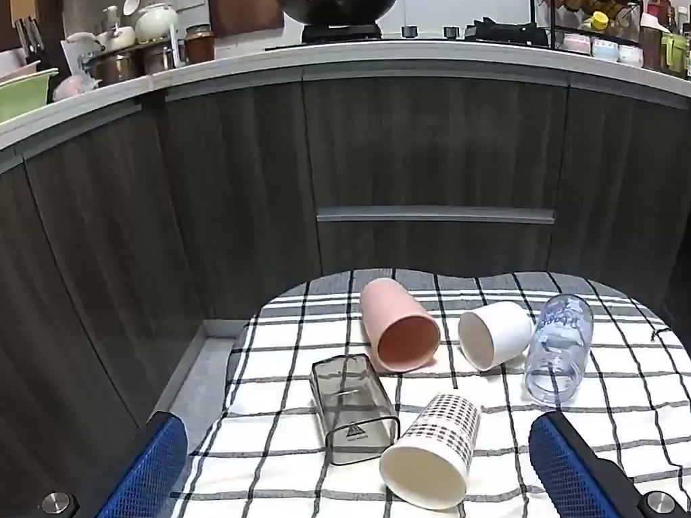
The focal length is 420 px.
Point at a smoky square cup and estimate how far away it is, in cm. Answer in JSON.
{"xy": [353, 417], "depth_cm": 33.8}
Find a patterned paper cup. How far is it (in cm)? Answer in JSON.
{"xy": [434, 451], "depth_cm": 28.9}
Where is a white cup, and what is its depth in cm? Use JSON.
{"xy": [495, 336], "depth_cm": 41.5}
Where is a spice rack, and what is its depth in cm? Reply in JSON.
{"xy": [586, 1], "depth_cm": 93.6}
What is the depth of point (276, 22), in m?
1.189
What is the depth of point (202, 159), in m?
0.940
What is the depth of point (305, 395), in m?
0.437
